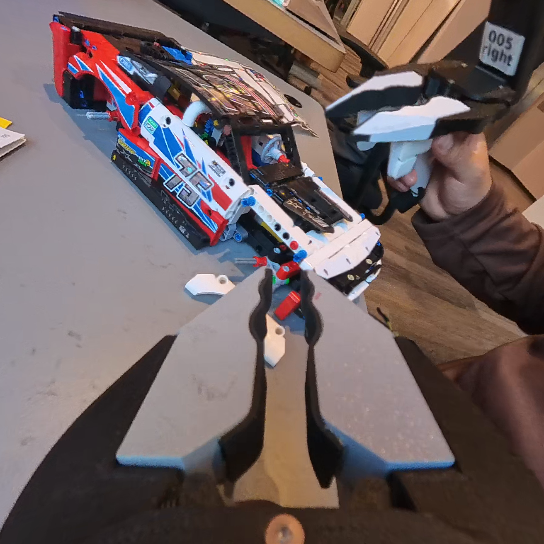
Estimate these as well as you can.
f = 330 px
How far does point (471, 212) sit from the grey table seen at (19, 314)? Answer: 384 mm
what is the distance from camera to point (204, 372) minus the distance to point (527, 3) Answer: -171 mm
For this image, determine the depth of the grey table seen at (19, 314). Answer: 156 mm
